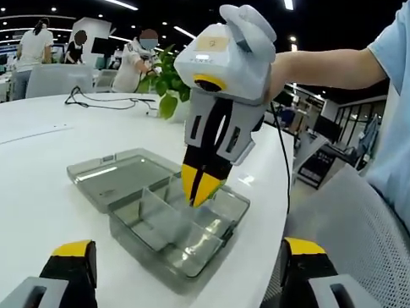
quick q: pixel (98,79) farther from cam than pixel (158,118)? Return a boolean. true
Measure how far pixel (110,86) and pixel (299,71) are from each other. 3221mm
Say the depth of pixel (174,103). 658mm
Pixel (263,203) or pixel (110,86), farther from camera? pixel (110,86)
